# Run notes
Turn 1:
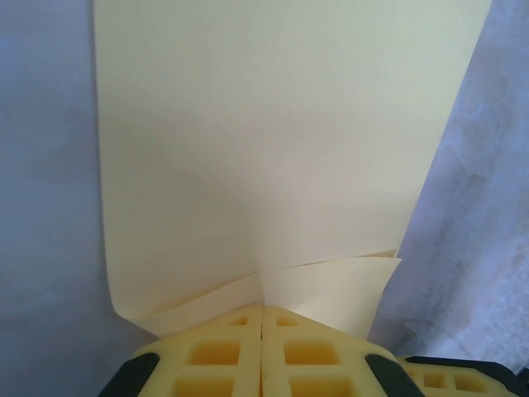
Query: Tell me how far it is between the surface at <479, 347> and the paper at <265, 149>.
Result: Approx. 10.1 inches.
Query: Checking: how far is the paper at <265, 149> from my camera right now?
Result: Approx. 3.1 inches.
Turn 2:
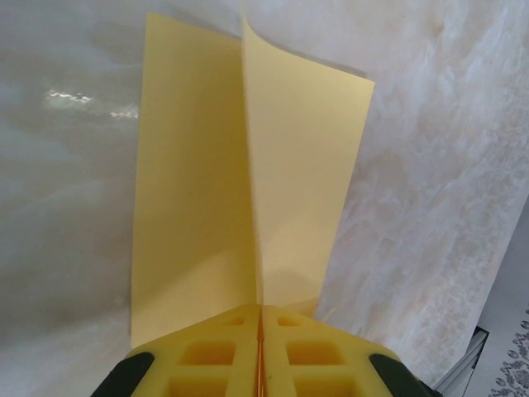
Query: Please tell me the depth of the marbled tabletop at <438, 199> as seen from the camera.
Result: Approx. 9.1 inches.
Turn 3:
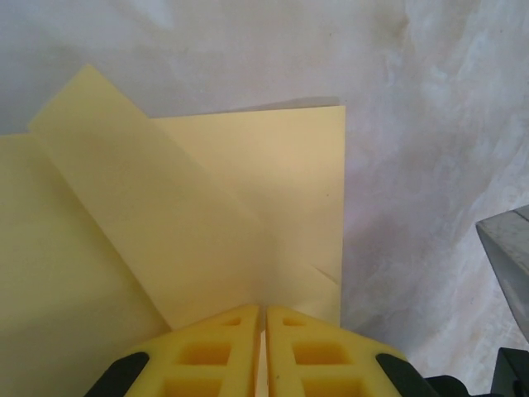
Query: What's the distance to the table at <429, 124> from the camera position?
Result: Approx. 5.1 inches.
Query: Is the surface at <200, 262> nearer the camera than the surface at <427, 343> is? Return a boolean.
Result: True
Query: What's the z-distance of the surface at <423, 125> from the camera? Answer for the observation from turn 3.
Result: Approx. 5.0 inches.
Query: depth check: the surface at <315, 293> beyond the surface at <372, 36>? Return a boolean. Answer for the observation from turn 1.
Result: True
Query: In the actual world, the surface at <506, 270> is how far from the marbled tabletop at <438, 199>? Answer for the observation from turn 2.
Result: Approx. 17.7 inches.
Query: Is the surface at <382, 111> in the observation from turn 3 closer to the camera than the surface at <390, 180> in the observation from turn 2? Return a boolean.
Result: True
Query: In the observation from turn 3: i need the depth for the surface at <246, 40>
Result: Approx. 2.9 inches.
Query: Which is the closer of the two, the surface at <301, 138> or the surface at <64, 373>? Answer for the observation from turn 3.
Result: The surface at <64, 373>.
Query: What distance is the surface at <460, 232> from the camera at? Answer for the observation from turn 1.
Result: Approx. 6.1 inches.
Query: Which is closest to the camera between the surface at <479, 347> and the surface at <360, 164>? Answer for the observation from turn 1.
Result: The surface at <360, 164>.
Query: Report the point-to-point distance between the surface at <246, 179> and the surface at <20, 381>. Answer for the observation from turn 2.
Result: Approx. 3.3 inches.
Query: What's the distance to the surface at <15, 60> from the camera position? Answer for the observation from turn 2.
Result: Approx. 2.5 inches.
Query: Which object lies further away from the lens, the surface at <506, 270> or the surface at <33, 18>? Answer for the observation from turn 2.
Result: The surface at <506, 270>.
